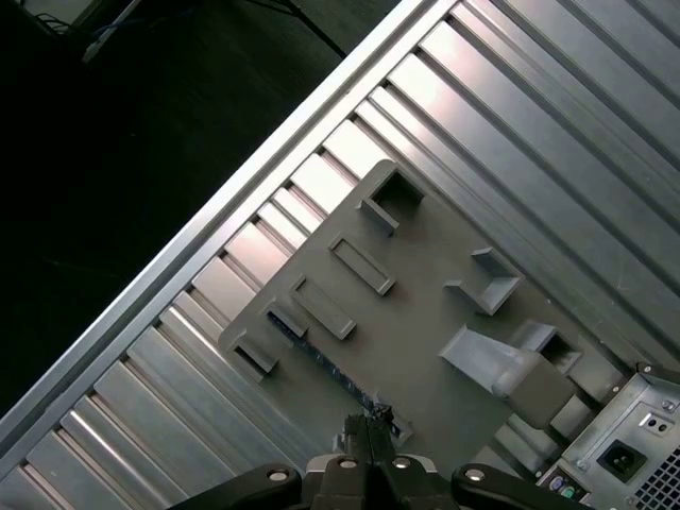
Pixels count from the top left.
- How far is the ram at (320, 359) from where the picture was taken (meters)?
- 0.331 m.
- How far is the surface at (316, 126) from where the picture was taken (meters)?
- 0.357 m.
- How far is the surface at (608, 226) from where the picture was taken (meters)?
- 0.350 m.
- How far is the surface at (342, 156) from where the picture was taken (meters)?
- 0.355 m.
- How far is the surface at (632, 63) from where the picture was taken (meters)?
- 0.355 m.
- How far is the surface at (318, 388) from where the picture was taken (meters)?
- 0.340 m.
